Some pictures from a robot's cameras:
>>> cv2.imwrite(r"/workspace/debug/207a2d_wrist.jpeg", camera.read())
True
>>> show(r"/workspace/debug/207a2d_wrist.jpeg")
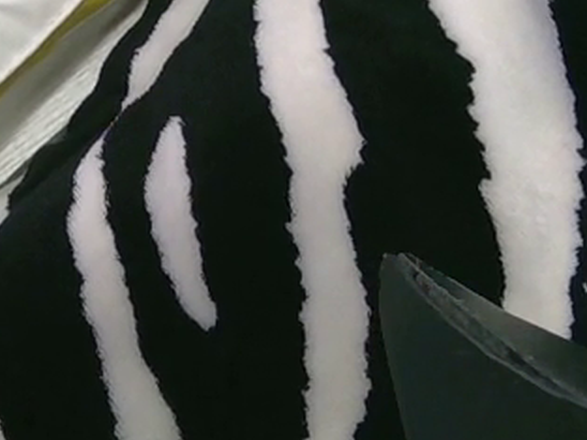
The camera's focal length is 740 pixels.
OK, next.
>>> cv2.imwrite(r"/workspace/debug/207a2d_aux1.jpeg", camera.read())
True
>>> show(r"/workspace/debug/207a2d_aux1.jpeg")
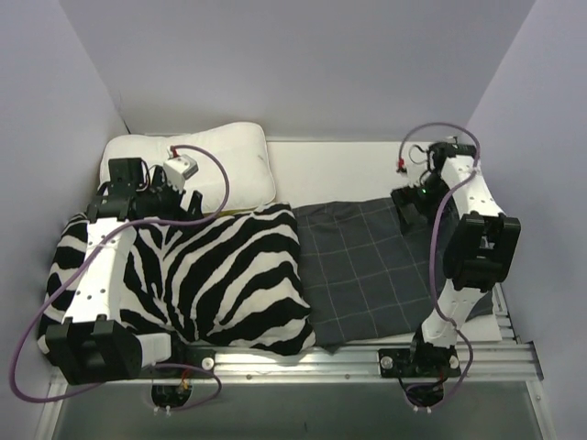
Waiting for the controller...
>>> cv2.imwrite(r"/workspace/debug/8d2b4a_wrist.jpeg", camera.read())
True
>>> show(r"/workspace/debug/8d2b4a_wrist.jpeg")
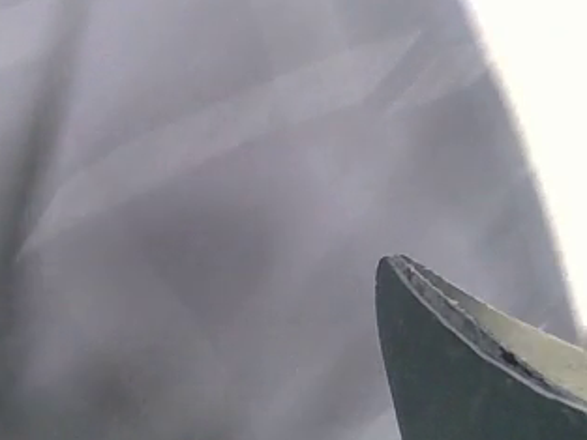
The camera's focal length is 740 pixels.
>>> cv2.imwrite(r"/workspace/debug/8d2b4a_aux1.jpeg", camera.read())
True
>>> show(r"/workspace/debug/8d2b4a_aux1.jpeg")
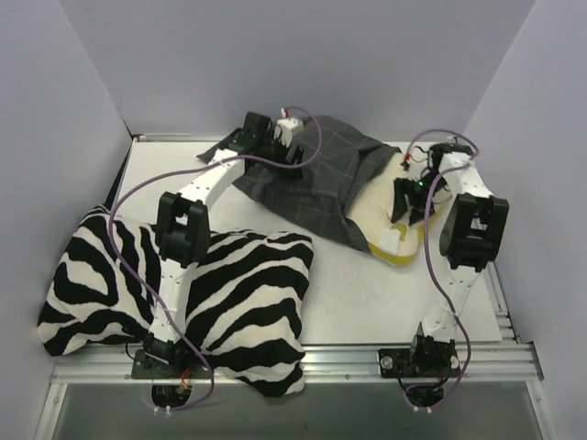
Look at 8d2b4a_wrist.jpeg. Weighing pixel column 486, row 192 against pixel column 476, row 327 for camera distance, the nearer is pixel column 476, row 327.
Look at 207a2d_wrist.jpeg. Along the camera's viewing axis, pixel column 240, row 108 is 213 millimetres out.
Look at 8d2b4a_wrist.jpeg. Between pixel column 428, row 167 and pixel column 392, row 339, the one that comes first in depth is pixel column 392, row 339.
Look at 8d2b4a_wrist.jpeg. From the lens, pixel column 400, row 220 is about 243 millimetres away.
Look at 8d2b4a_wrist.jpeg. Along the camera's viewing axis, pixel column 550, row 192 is 253 millimetres out.
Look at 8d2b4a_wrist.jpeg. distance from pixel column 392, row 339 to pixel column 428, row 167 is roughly 112 millimetres
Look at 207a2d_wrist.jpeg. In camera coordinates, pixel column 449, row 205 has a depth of 194 millimetres.
